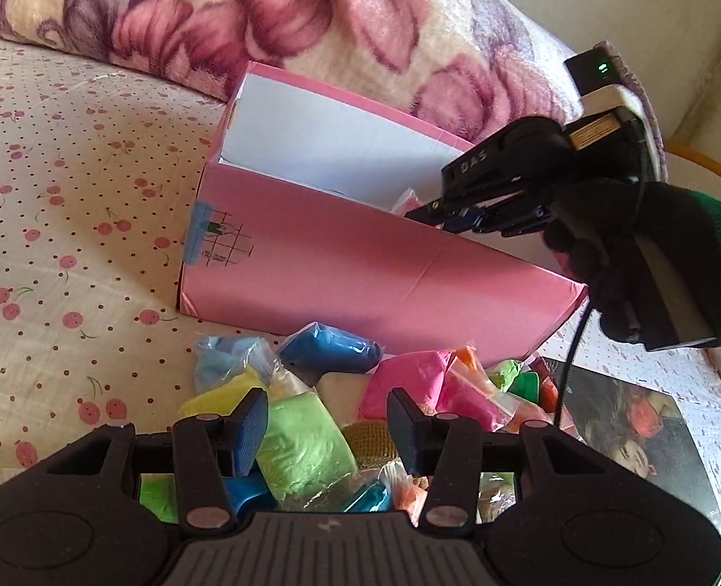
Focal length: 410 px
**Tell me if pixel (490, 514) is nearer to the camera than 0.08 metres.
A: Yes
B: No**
B

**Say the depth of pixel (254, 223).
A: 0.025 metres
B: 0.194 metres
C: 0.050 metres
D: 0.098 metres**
B

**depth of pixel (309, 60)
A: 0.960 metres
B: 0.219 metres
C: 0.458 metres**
C

